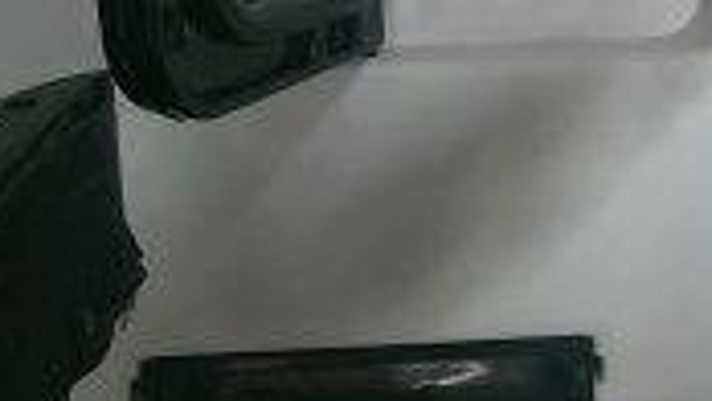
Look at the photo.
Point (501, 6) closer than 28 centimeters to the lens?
yes
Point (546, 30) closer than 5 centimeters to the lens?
no
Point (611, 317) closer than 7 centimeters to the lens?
no
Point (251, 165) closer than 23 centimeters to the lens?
yes
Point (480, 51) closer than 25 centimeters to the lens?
yes
